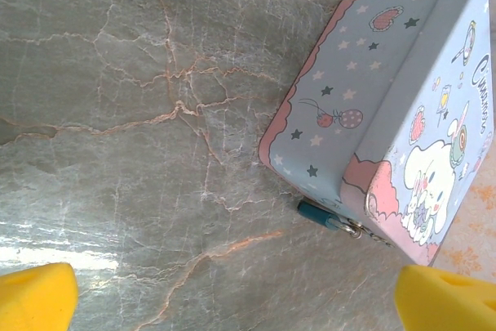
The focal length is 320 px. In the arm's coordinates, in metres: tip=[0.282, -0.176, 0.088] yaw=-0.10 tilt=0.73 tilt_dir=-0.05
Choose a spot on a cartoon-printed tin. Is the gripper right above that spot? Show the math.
Cartoon-printed tin: at (378, 132)
Going straight down, the gripper lands at: (123, 187)
Error right in the image ≈ 0.100 m
Error up in the image ≈ 0.019 m
Image right, in the arm's axes = (cos(yaw), sin(yaw)) = (cos(-0.10), sin(-0.10)) = (0.995, -0.100)
Image up, in the arm's axes = (-sin(yaw), cos(yaw)) = (0.100, 0.995)
Move = error right × image right + error up × image up = 0.100 × (0.995, -0.100) + 0.019 × (0.100, 0.995) = (0.101, 0.009) m
Target = tip + move = (0.282, -0.176) + (0.101, 0.009) = (0.383, -0.167) m
Length of the move = √(0.101² + 0.009²) = 0.101 m
Lined up (within 0.02 m)? 0.101 ≥ 0.02, so no
